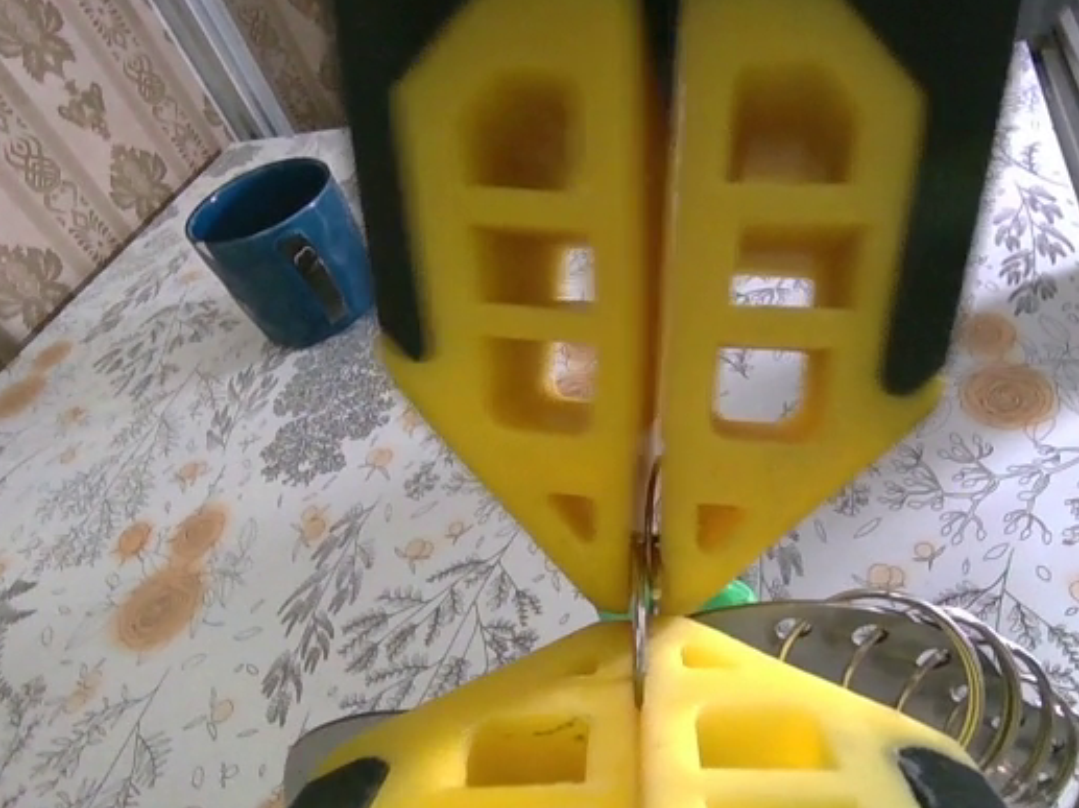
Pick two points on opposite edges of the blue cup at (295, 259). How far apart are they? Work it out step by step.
Real span ≈ 11.7 cm
Edge pixels: (240, 176), (342, 329)
Span in the image = √((342 − 240)² + (329 − 176)²) = 184 px
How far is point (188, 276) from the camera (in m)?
0.611
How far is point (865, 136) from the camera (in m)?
0.064
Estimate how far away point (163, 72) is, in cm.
73.3
